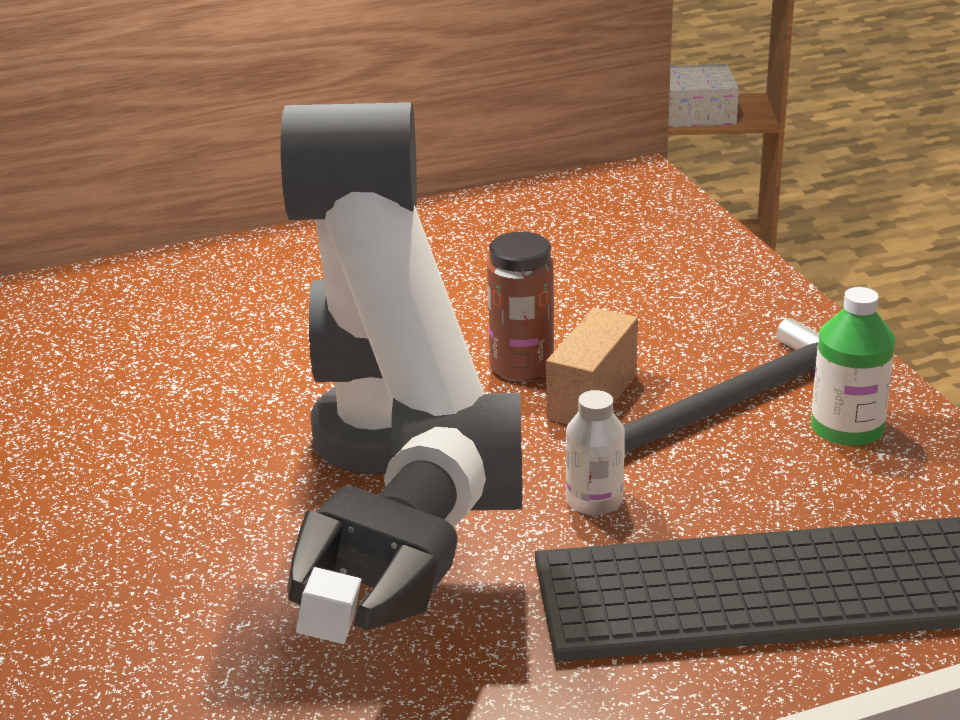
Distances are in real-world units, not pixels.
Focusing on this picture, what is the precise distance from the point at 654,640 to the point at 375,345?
326 millimetres

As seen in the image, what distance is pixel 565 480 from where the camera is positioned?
1.528 meters

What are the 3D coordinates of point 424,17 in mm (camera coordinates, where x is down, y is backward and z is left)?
(-400, -1932, 65)

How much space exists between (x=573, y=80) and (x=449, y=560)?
3.207 feet

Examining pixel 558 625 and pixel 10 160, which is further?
pixel 10 160

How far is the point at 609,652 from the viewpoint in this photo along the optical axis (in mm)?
1315

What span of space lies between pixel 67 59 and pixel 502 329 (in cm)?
58.1

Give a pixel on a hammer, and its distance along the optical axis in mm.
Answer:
[730,388], 1611 mm

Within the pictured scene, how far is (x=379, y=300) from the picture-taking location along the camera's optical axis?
133.0 cm

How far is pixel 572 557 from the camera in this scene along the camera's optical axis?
1.403 metres

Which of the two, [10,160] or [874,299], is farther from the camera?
[10,160]

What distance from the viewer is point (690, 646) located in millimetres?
1320

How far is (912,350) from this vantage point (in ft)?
11.556

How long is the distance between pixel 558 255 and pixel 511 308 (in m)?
0.296

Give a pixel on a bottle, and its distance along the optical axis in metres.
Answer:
[595, 456], 1.448 metres

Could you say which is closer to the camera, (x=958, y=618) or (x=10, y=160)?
(x=958, y=618)

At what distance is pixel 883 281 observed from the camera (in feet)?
12.414

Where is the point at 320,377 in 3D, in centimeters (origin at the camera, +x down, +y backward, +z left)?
(1.6, -151.3, 14.6)

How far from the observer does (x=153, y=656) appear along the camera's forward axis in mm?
1335
